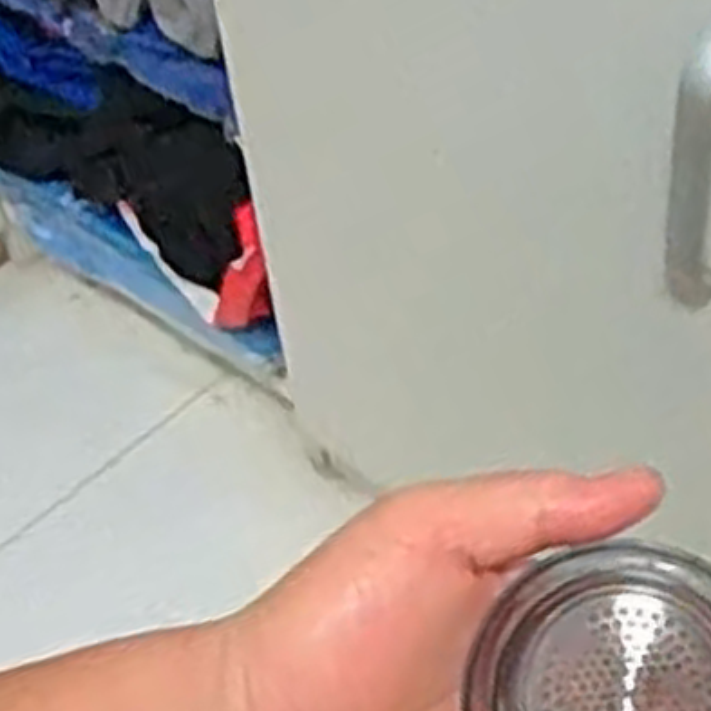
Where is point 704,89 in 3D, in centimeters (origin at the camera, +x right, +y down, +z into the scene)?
(13.0, -9.9, 49.7)

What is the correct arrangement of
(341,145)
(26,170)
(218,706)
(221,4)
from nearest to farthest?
(218,706) < (221,4) < (341,145) < (26,170)

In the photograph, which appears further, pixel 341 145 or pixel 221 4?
pixel 341 145

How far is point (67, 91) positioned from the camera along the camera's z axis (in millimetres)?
1021

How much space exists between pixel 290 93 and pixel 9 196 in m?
0.361

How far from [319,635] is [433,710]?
0.039 metres

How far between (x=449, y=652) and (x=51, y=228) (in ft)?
2.667

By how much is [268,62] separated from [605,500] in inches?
21.15

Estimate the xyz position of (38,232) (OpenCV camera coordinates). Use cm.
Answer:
(-24.6, -9.6, 108.0)

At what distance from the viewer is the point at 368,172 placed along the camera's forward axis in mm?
867

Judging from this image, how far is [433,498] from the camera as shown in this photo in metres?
0.318

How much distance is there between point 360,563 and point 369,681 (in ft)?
0.090

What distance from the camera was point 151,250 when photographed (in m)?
0.964

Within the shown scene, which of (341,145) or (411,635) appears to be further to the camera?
(341,145)

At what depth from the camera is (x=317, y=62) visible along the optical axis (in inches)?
31.89

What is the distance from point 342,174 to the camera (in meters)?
0.867

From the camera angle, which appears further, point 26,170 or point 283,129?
point 26,170

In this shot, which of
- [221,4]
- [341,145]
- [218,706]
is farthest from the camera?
[341,145]

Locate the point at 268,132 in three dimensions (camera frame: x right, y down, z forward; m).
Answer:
(-0.053, -0.137, 0.838)

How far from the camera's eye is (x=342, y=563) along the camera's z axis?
0.315 m

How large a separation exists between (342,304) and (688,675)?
0.622 meters

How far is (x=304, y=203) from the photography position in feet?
2.888

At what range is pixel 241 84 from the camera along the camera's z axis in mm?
807
